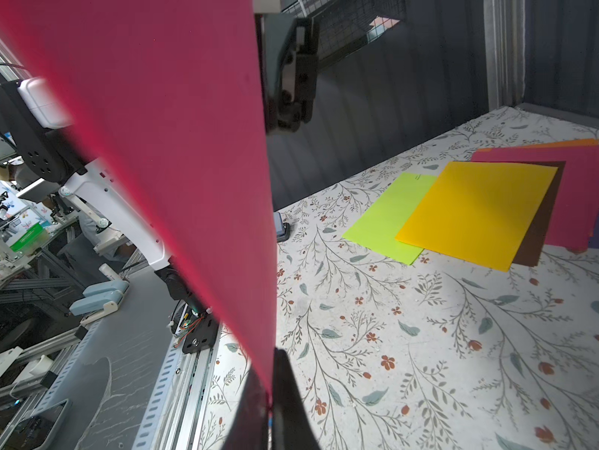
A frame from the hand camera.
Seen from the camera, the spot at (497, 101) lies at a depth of 0.650 m.
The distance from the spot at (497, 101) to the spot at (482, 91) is 0.040 m.
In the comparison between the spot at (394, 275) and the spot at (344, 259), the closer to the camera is the spot at (394, 275).
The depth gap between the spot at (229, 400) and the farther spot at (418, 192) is 0.160 m.
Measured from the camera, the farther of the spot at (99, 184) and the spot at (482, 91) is the spot at (482, 91).
